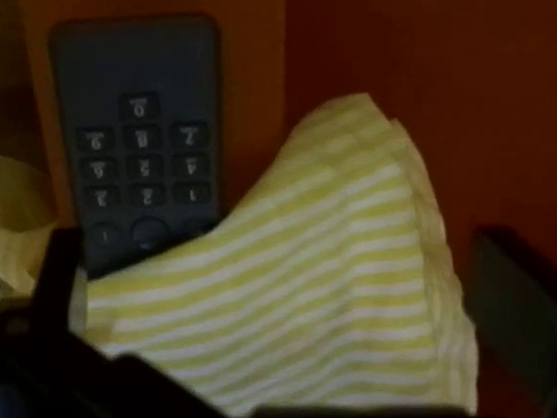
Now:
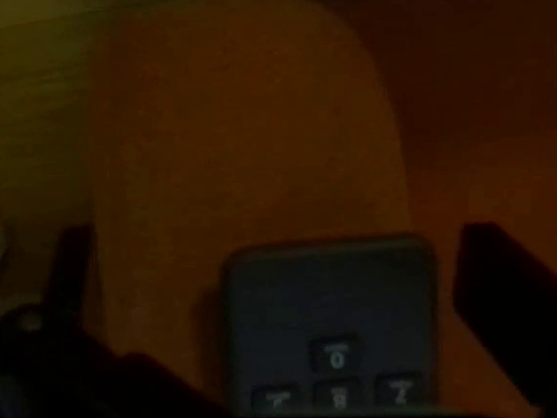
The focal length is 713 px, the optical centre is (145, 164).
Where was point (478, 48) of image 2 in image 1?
out of view
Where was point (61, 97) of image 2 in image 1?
out of view
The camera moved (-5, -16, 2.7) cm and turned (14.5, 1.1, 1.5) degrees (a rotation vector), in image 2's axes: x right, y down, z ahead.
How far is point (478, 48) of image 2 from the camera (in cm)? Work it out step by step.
Match in image 1: out of view, so can't triangulate
Estimated depth ≈ 37.2 cm
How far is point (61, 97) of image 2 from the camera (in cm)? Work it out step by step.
Match in image 1: out of view, so can't triangulate
Estimated depth ≈ 85.1 cm
